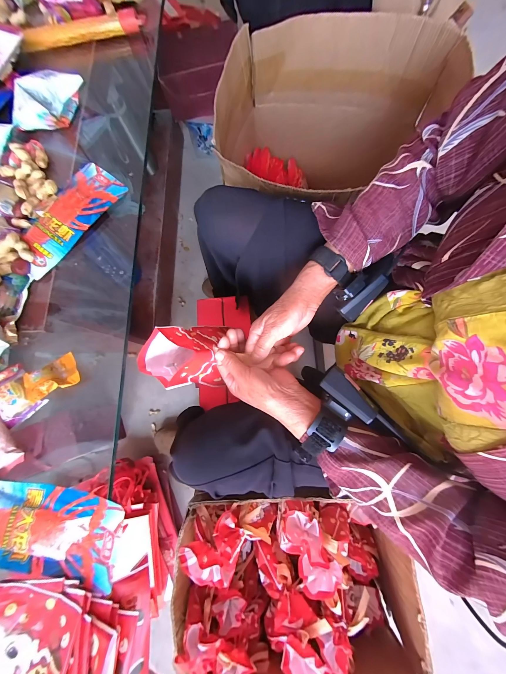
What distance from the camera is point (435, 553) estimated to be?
20.5cm

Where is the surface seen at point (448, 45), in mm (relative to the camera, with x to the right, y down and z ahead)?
(389, -582, 460)

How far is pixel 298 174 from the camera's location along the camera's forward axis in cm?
72.1

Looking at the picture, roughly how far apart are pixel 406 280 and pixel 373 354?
106mm

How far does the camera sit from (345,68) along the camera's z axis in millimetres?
519

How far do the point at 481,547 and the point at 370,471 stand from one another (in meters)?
0.09

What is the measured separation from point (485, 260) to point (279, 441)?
0.25 metres

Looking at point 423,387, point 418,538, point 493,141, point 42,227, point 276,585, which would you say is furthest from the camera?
point 276,585

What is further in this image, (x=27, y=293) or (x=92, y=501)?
(x=27, y=293)

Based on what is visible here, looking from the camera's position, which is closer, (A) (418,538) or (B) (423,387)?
(A) (418,538)

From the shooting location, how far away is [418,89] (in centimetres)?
51.7

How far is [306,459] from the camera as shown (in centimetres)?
27.1

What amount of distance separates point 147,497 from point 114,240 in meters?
0.73

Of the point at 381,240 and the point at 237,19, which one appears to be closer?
the point at 381,240

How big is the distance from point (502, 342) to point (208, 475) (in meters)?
0.31

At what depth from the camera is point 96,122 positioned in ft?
1.39

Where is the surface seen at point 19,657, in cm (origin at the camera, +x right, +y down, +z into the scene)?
(-25.0, 34.2, 24.6)

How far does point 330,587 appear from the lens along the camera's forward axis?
383 millimetres

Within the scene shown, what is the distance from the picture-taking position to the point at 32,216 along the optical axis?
353 mm

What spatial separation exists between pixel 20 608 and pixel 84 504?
119mm

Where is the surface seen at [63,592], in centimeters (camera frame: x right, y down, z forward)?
(-21.2, 28.6, 25.8)

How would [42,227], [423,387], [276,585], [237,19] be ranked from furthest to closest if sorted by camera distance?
[237,19] > [276,585] > [42,227] > [423,387]

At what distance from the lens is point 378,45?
1.582 ft
